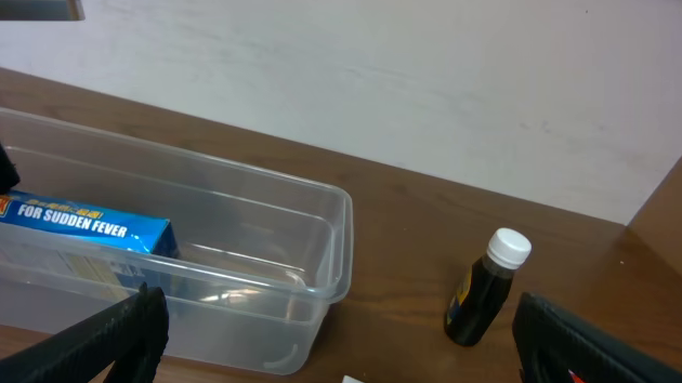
the spot at pixel (635,69) depth (from camera): 53.1 centimetres
the spot at pixel (485,116) → the spot at pixel (481,47) length: 10.9 centimetres
distance from camera to the spot at pixel (626,168): 60.6 centimetres
estimated depth of the spot at pixel (430,174): 62.9 centimetres
the spot at pixel (481,47) camera depth: 52.3 centimetres
measured distance the spot at pixel (430,174) to the spot at pixel (506,210): 13.9 centimetres
farther object (the spot at pixel (258,332) | the spot at pixel (485,116)): the spot at pixel (485,116)
depth at the spot at pixel (506,210): 59.1 centimetres
